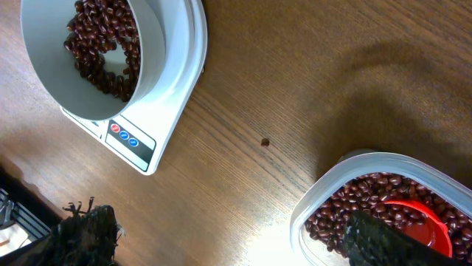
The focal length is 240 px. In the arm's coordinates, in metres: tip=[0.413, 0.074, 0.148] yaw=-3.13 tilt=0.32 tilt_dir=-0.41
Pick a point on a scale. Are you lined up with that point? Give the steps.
Scale: pixel (133, 134)
Spot straight below the gripper: (281, 123)
Error right in the image ~ -0.165 m
Error up in the image ~ -0.022 m
Image right, in the arm's axes = (cos(yaw), sin(yaw)) = (cos(-3.13), sin(-3.13)) = (-1.000, -0.012)
Image up, in the arm's axes = (-sin(yaw), cos(yaw)) = (0.012, -1.000)
Move = error right * image right + error up * image up = -0.165 * (-1.000, -0.012) + (-0.022) * (0.012, -1.000) = (0.165, 0.024) m
Goal = tip + move = (0.413, 0.074) + (0.165, 0.024) = (0.578, 0.098) m
Distance to move = sqrt(0.165**2 + 0.024**2) = 0.167 m
Lined up (within 0.02 m)? 0.167 >= 0.02, so no
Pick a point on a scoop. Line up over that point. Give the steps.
Scoop: pixel (428, 233)
Spot straight below the gripper: (281, 123)
Error right in the image ~ 0.118 m
Error up in the image ~ -0.061 m
Image right, in the arm's axes = (cos(yaw), sin(yaw)) = (cos(-3.13), sin(-3.13)) = (-1.000, -0.012)
Image up, in the arm's axes = (-sin(yaw), cos(yaw)) = (0.012, -1.000)
Move = error right * image right + error up * image up = 0.118 * (-1.000, -0.012) + (-0.061) * (0.012, -1.000) = (-0.119, 0.060) m
Goal = tip + move = (0.413, 0.074) + (-0.119, 0.060) = (0.294, 0.134) m
Distance to move = sqrt((-0.119)**2 + 0.060**2) = 0.133 m
Lined up already (within 0.02 m)? 0.133 >= 0.02, so no
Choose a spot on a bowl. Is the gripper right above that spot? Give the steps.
Bowl: pixel (46, 15)
Spot straight below the gripper: (281, 123)
Error right in the image ~ -0.197 m
Error up in the image ~ 0.097 m
Image right, in the arm's axes = (cos(yaw), sin(yaw)) = (cos(-3.13), sin(-3.13)) = (-1.000, -0.012)
Image up, in the arm's axes = (-sin(yaw), cos(yaw)) = (0.012, -1.000)
Move = error right * image right + error up * image up = -0.197 * (-1.000, -0.012) + 0.097 * (0.012, -1.000) = (0.198, -0.095) m
Goal = tip + move = (0.413, 0.074) + (0.198, -0.095) = (0.611, -0.021) m
Distance to move = sqrt(0.198**2 + (-0.095)**2) = 0.220 m
Lined up (within 0.02 m)? 0.220 >= 0.02, so no
